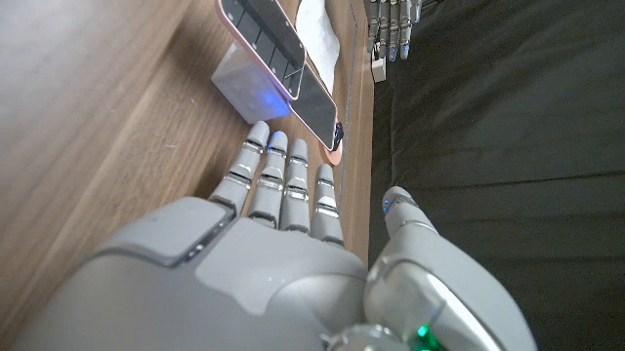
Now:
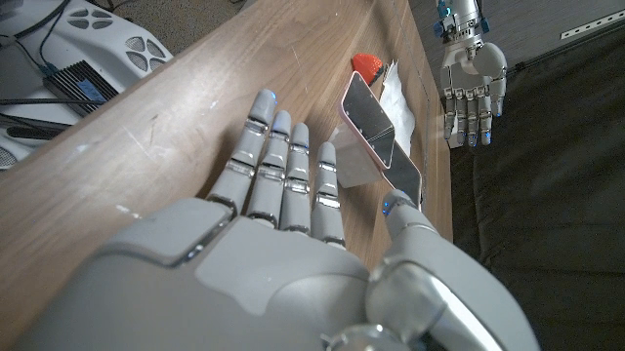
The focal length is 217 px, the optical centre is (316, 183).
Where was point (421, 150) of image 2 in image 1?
[345, 83]
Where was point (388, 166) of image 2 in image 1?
[295, 96]
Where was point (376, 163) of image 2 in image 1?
[281, 92]
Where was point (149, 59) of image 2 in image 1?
out of view
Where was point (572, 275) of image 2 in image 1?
[451, 190]
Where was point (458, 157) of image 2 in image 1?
[381, 91]
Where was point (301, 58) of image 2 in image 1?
out of view
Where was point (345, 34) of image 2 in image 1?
out of view
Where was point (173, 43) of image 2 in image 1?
out of view
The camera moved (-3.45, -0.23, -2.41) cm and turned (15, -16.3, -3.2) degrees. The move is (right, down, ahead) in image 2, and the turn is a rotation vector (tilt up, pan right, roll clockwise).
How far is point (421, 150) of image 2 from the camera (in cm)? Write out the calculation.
Match in image 1: (345, 83)
Lens distortion: small, but non-square pixels can throw off triangulation
Estimated depth ≈ 56.6 cm
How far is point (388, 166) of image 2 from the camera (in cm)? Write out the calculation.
Match in image 1: (295, 96)
Lens distortion: small, but non-square pixels can throw off triangulation
Estimated depth ≈ 21.7 cm
